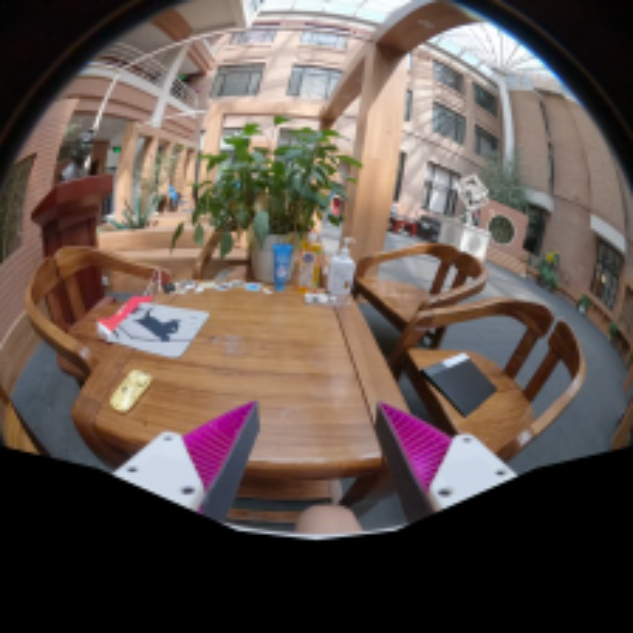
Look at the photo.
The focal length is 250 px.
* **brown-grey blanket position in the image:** not in this picture
* **wooden table pixel:** 269,382
* **pixel of the potted plant:** 269,176
